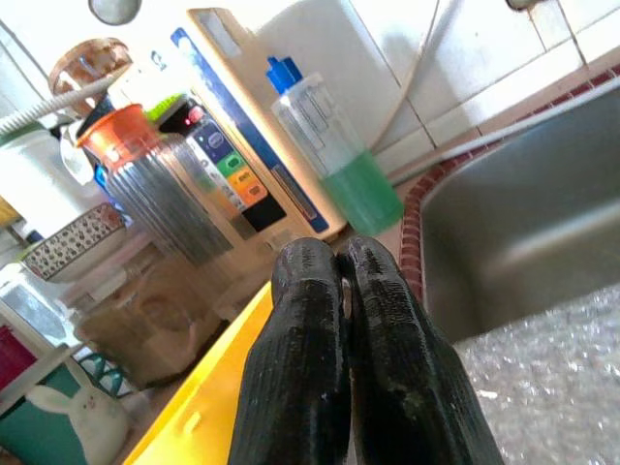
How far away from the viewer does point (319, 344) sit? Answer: Close to 6.1 centimetres.
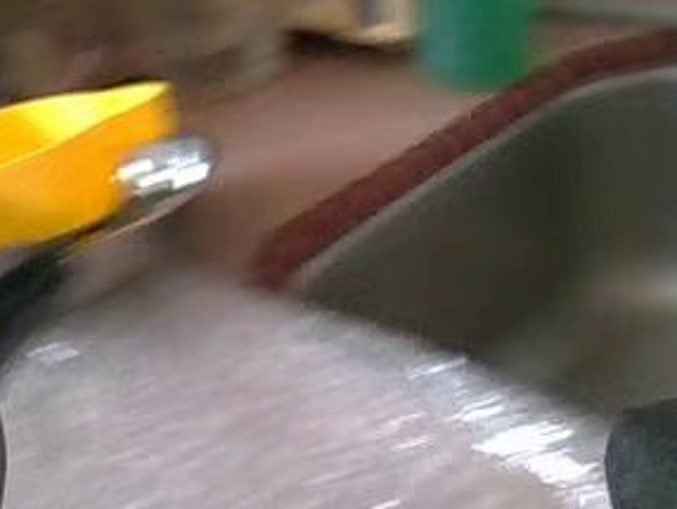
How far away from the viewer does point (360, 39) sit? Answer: Close to 56.1 centimetres.
